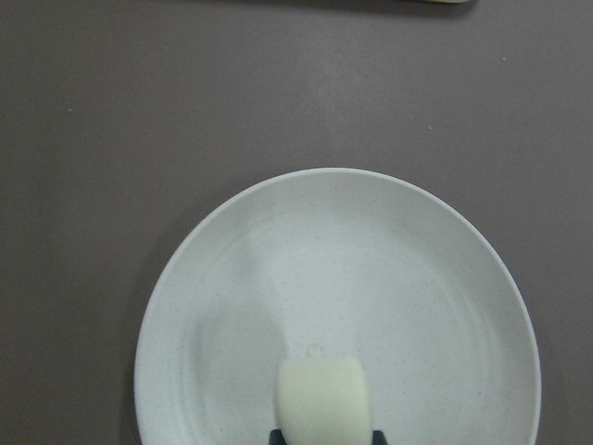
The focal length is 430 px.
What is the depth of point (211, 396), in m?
0.216
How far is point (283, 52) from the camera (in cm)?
28.8
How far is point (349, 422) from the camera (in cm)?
13.2
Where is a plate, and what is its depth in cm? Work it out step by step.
Location: (334, 260)
Endpoints: (147, 306), (524, 306)
Size in pixels = 524 - 147 = 377 px
Actual size: about 19.5 cm
Distance = focal length * actual size / size in pixels = 430 * 19.5 / 377 = 22.2 cm
